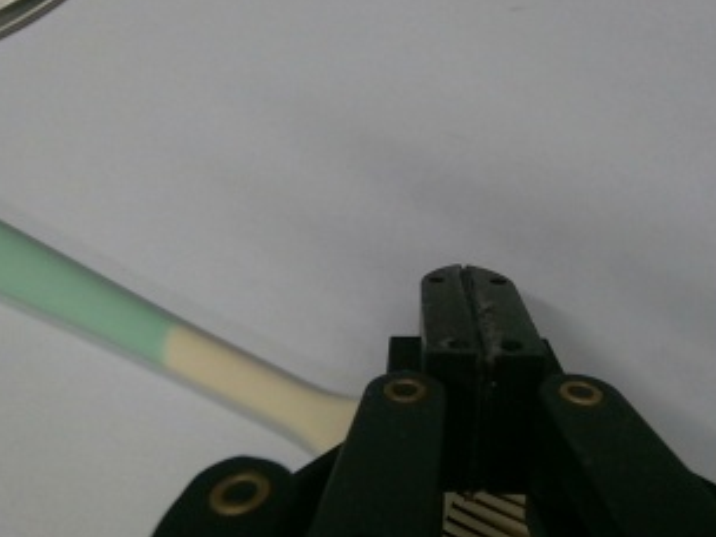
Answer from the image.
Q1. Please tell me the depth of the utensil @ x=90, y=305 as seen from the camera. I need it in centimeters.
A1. Maybe 13.3cm.

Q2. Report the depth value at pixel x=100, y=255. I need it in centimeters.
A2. That's 14.0cm.

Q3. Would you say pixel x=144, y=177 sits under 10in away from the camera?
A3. yep

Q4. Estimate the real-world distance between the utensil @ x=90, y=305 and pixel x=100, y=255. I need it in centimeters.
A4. Somewhere around 1.4cm.

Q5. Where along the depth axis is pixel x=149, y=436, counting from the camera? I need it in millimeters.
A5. I'd estimate 97mm.

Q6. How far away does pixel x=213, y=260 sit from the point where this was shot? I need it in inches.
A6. Roughly 5.3in from the viewpoint.

